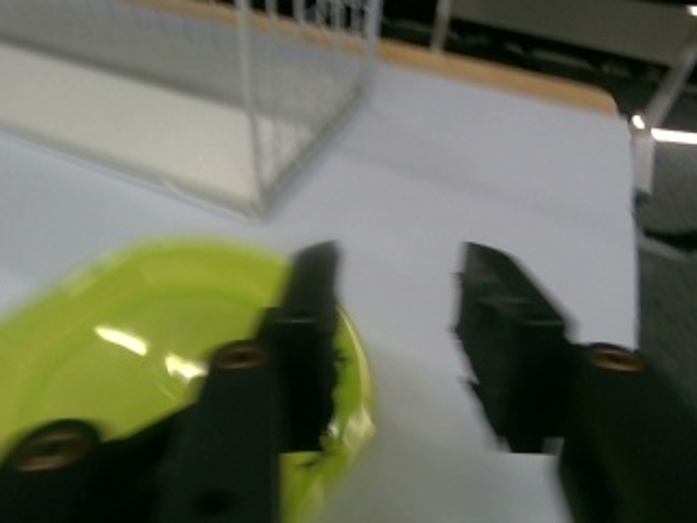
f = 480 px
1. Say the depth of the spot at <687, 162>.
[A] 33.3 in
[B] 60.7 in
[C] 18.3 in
B
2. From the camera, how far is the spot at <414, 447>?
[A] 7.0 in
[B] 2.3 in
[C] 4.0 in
A
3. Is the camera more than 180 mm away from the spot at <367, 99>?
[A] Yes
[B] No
A
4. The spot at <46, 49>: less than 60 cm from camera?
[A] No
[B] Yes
B
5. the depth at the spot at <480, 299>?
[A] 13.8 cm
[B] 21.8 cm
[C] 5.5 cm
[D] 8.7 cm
D
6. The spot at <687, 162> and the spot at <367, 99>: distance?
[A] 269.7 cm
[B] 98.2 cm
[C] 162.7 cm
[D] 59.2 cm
C
